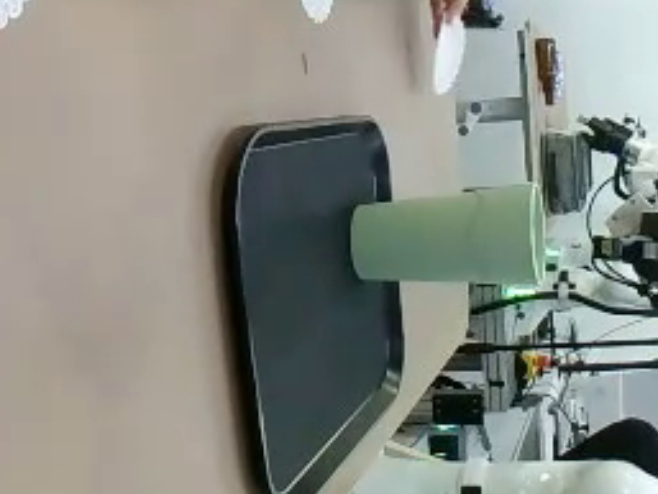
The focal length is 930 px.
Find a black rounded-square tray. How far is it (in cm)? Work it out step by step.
Pixel: (316, 331)
Opposite edges: (299, 124), (329, 476)
Apparent size = √((329 - 299)² + (476 - 124)²) = 353 px
Actual size ≈ 26.3 cm
Distance = focal length · actual size / apparent size = 930 · 26.3 / 353 = 69.3 cm
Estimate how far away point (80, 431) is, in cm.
39.4
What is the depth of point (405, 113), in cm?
100.9
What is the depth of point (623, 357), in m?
2.822
